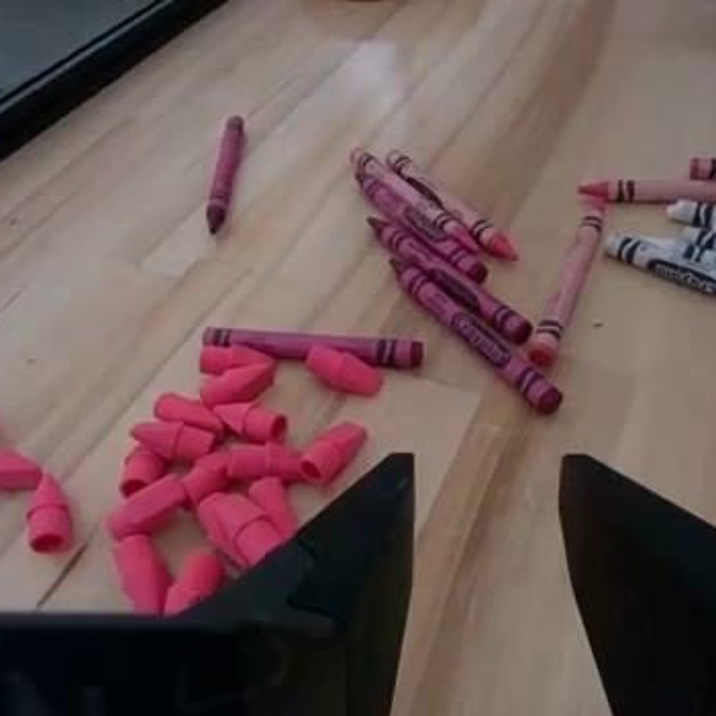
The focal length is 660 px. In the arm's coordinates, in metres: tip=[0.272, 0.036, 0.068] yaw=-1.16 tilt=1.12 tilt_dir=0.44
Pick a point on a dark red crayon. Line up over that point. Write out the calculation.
Dark red crayon: pixel (457, 319)
Going straight down, the gripper lands at: (491, 661)
Gap right in the picture ~ -0.005 m
Gap up in the picture ~ 0.113 m
Picture right, in the arm's axes = (cos(yaw), sin(yaw)) = (cos(-1.16), sin(-1.16)) = (0.399, -0.917)
Picture up, in the arm's axes = (-sin(yaw), cos(yaw)) = (0.917, 0.399)
Move = gap right * picture right + gap up * picture up = -0.005 * (0.399, -0.917) + 0.113 * (0.917, 0.399) = (0.102, 0.050) m
Goal = tip + move = (0.272, 0.036) + (0.102, 0.050) = (0.374, 0.086) m
Length of the move = sqrt(0.102**2 + 0.050**2) = 0.114 m
Lined up before moving (within 0.02 m)? 0.114 >= 0.02, so no
